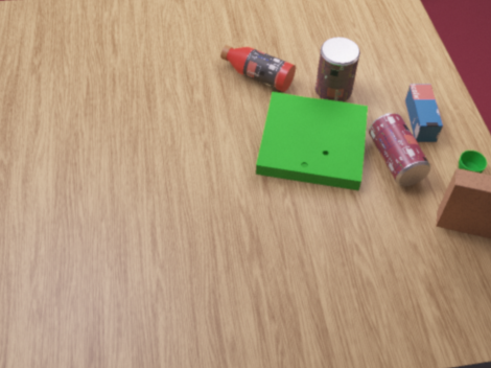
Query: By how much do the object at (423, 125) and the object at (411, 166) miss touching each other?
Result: 0.02 metres.
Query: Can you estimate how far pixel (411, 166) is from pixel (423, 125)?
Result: 0.11 metres.
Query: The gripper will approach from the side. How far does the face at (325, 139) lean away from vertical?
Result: 90 deg.
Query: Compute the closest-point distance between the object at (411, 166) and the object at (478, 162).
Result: 0.06 metres.
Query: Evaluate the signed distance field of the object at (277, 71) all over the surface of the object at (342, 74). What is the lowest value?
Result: 0.04 metres.
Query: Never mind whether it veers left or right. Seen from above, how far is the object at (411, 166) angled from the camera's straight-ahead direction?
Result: 18 deg.
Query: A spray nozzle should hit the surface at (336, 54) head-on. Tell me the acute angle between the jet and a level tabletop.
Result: 89 deg.
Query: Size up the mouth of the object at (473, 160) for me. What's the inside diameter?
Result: 0.04 metres.
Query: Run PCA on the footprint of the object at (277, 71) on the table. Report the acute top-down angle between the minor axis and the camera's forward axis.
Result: 30 deg.
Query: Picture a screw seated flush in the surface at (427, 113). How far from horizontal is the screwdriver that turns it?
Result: 90 deg.
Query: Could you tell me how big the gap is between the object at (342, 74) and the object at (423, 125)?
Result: 0.10 metres.
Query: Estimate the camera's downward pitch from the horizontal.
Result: 55 deg.
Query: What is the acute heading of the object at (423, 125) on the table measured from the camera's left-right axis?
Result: 89 deg.
